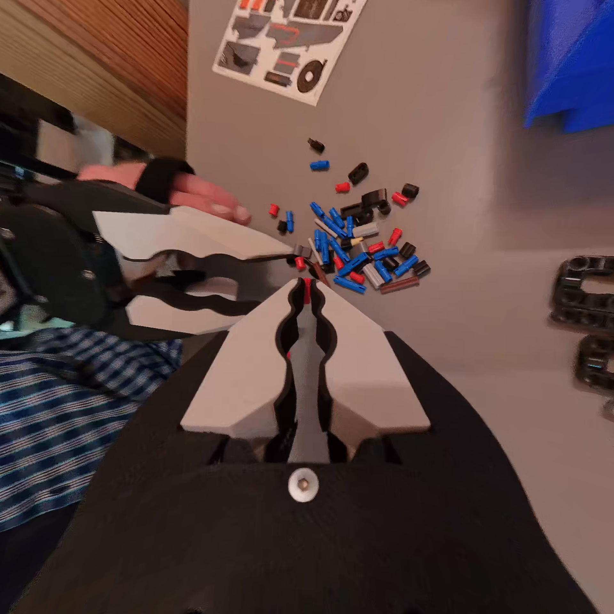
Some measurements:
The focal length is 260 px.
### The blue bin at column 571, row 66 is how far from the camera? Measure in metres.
It's roughly 0.082 m from the lens.

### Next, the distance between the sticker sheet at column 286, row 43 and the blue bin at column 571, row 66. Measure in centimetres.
Somewhere around 22.4 cm.

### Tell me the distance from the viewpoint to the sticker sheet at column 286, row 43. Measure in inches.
8.6 in or so.

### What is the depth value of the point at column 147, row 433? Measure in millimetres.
That's 62 mm.

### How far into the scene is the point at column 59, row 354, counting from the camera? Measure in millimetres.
Somewhere near 300 mm.

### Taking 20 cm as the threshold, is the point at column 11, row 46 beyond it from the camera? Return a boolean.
true

